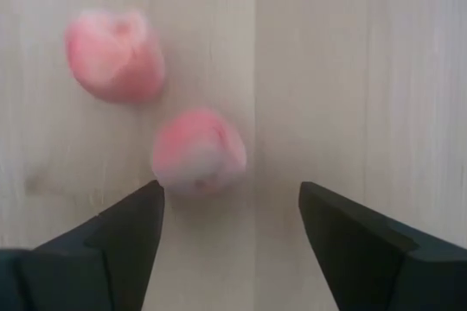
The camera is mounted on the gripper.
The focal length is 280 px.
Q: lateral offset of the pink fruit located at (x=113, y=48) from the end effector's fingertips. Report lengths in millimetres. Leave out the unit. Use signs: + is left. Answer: 37
